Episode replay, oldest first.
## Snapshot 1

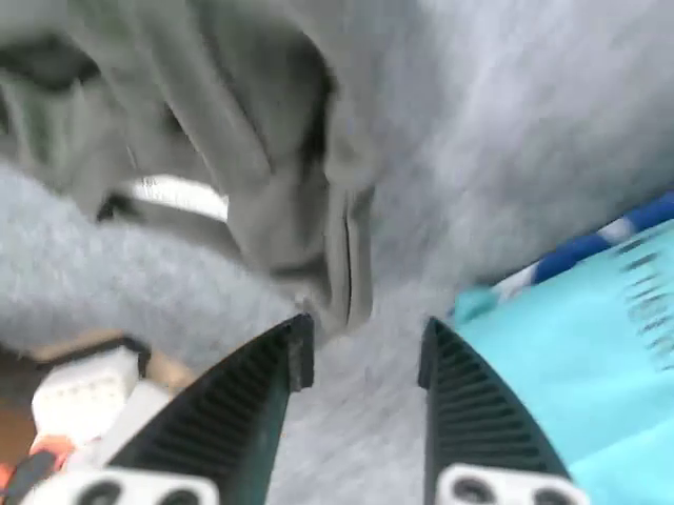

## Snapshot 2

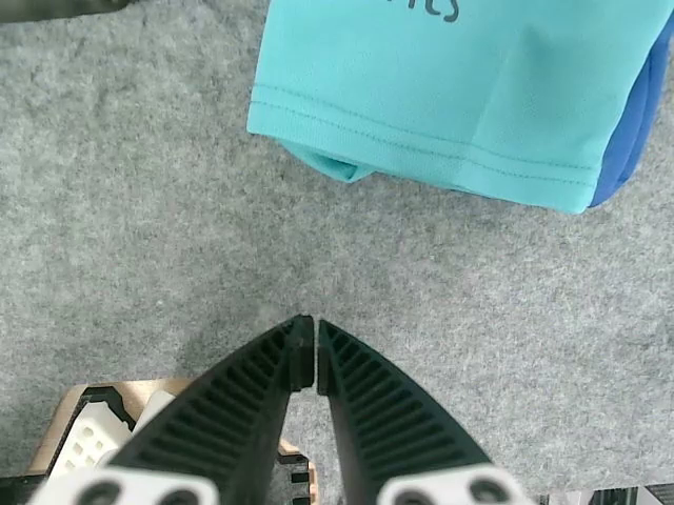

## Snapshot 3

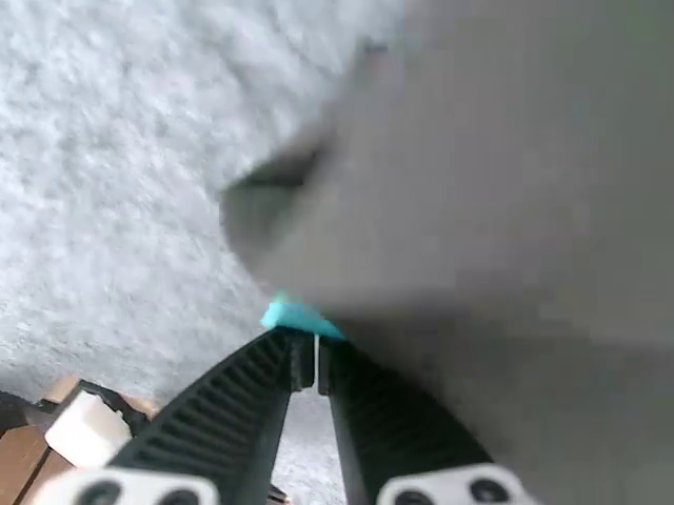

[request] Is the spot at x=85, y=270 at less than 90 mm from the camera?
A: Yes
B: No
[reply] B
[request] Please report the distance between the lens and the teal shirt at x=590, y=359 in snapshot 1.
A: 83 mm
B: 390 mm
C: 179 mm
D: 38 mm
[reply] C
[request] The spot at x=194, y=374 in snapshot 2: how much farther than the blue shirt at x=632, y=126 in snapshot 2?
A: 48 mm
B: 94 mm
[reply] A
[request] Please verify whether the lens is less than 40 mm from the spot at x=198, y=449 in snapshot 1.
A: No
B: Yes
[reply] A
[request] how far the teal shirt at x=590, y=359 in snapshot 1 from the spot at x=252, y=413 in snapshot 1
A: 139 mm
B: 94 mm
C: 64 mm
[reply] A
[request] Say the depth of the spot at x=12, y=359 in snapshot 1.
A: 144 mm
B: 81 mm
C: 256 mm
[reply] C
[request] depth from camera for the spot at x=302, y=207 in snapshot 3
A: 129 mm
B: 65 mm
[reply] A
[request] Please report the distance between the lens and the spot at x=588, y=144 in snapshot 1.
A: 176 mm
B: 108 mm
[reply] A
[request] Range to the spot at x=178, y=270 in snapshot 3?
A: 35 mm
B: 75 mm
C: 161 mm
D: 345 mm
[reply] C
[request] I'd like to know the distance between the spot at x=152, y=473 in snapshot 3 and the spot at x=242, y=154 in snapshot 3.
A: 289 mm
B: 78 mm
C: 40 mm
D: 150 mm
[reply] B
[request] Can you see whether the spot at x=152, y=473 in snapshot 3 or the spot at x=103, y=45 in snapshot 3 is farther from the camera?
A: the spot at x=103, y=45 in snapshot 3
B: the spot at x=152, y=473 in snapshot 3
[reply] A
